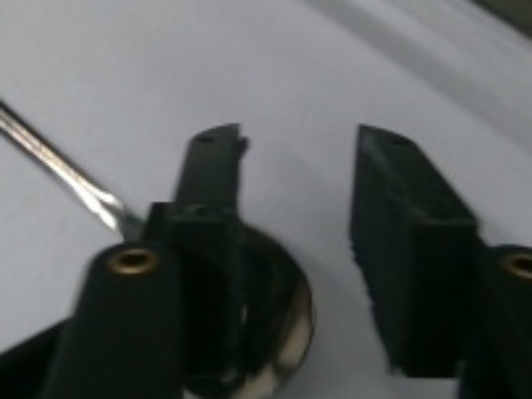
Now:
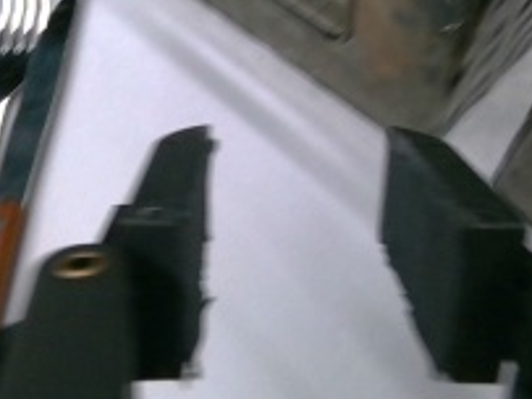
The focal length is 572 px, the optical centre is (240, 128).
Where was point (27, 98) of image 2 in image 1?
out of view
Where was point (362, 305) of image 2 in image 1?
out of view
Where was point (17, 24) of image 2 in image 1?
out of view
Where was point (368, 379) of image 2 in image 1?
out of view
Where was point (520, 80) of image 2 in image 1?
out of view
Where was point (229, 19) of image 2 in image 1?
out of view
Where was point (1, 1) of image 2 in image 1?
out of view
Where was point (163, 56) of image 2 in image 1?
out of view
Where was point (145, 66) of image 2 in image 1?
out of view
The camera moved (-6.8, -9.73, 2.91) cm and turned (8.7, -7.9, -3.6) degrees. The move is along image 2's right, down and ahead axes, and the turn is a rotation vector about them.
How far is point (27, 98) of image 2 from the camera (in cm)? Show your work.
Match in image 1: out of view, so can't triangulate
Estimated depth ≈ 22.0 cm
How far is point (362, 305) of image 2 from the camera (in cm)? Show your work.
Match in image 1: out of view, so can't triangulate
Estimated depth ≈ 16.9 cm
